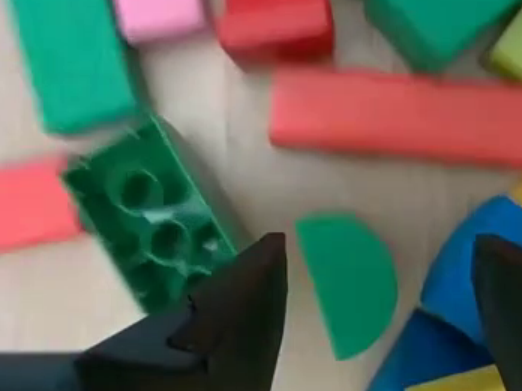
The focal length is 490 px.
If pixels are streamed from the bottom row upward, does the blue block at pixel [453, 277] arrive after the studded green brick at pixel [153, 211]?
No.
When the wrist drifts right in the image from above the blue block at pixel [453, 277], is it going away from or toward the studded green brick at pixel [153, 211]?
Away from.
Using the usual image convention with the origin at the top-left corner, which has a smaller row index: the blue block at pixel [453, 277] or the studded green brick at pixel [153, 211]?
The studded green brick.
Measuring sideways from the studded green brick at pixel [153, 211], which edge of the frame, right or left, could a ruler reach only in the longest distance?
Right.
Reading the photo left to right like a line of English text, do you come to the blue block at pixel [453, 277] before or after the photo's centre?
After.
